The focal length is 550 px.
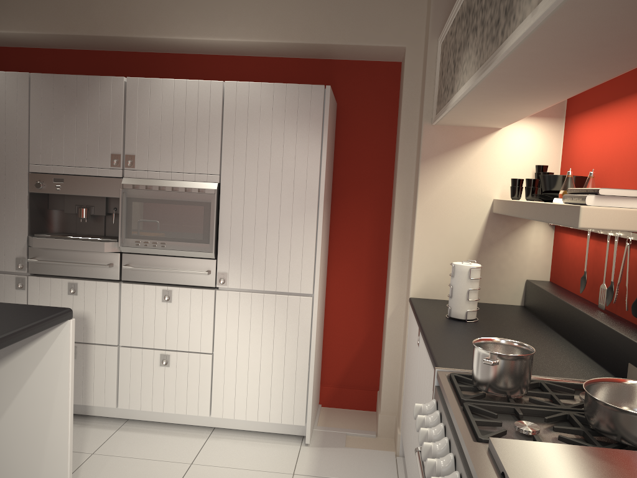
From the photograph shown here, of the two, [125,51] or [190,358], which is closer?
[190,358]

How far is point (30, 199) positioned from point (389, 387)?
8.77ft

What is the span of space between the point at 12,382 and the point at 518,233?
112 inches

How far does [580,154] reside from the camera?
297cm

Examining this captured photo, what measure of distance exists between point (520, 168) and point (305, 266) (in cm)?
142

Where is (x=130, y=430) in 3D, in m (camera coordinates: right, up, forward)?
(-1.23, -1.28, 3.62)

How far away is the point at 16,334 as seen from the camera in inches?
85.2

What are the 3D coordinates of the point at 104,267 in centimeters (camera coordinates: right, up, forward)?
(-135, -20, 349)

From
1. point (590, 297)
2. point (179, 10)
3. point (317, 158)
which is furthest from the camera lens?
point (179, 10)

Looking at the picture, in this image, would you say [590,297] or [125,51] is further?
[125,51]

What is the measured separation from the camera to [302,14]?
3.60 metres

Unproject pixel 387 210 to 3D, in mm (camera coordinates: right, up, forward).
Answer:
(509, 185, 4081)

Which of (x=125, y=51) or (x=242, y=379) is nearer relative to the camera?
(x=242, y=379)

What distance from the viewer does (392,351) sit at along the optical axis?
3729 mm

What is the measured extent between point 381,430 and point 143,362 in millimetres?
1655

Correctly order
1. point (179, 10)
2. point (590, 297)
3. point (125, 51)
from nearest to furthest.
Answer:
1. point (590, 297)
2. point (179, 10)
3. point (125, 51)

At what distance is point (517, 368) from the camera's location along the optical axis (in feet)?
5.77

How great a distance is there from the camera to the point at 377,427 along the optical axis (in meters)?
3.85

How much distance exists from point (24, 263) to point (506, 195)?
308cm

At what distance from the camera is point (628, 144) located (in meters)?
2.43

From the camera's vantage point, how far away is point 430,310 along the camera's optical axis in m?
3.05

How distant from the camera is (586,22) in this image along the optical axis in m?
1.26

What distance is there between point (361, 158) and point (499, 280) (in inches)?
53.2
